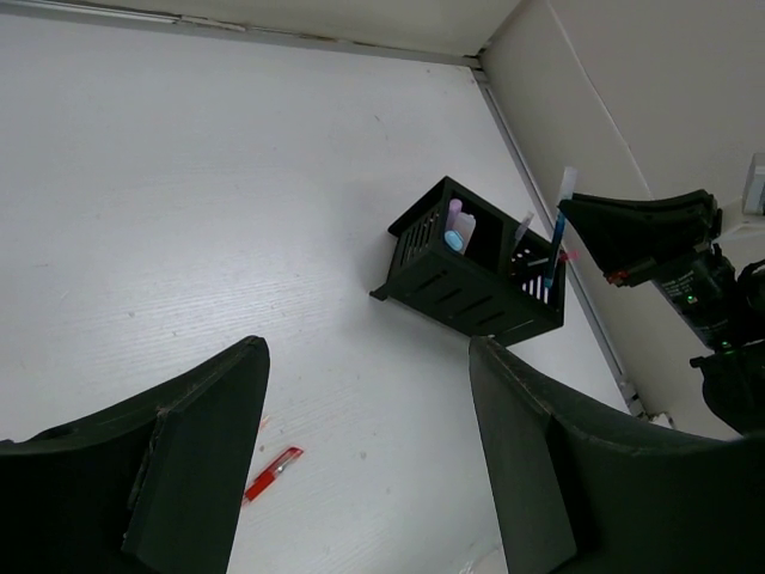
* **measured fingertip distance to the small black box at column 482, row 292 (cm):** 36.9
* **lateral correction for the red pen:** left
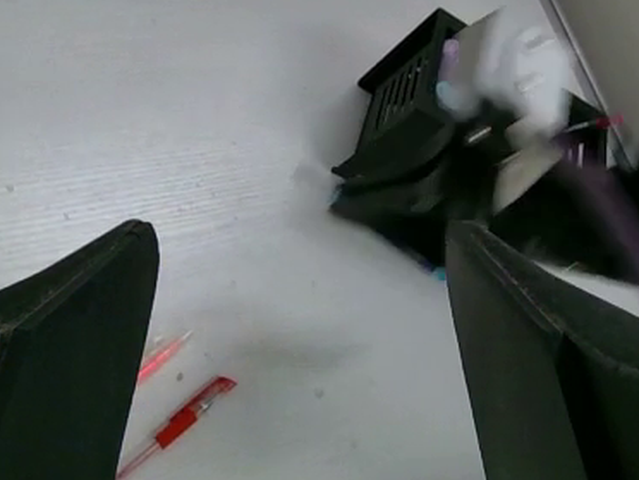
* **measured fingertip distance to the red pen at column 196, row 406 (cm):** 35.0
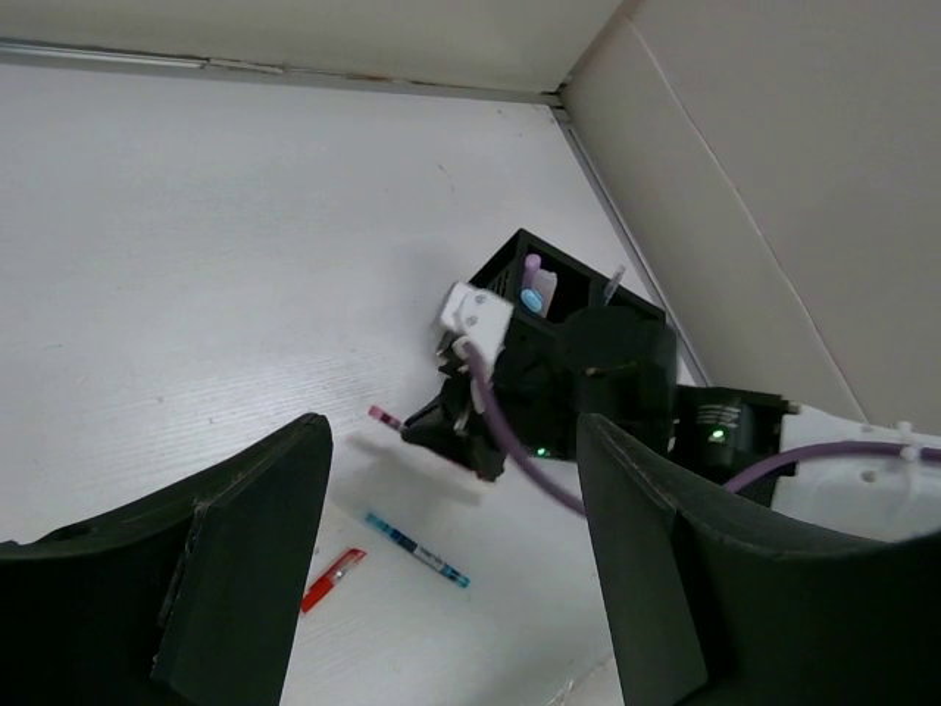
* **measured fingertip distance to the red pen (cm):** 36.5
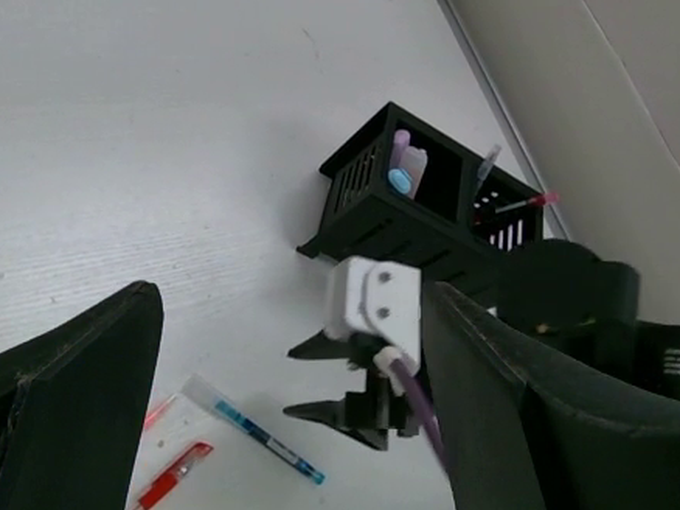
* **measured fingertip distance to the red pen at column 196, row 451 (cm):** 35.9
